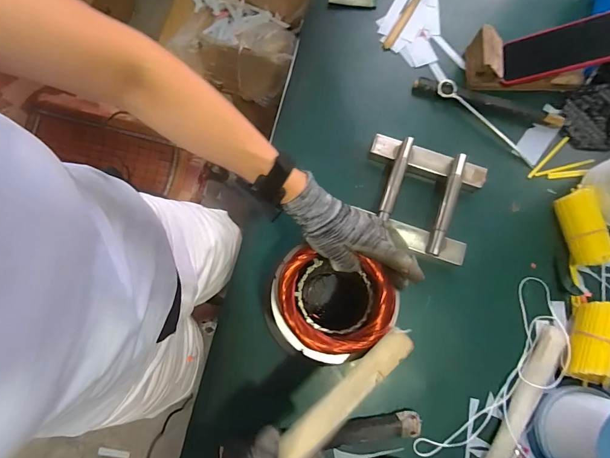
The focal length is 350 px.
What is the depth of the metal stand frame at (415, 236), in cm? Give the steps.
Edge pixels: (369, 150), (484, 183)
Actual size ~ 20.1 cm
Apparent size = sqrt((484 - 369)**2 + (183 - 150)**2) = 120 px
Depth = focal length * actual size / apparent size = 350 * 20.1 / 120 = 58.6 cm
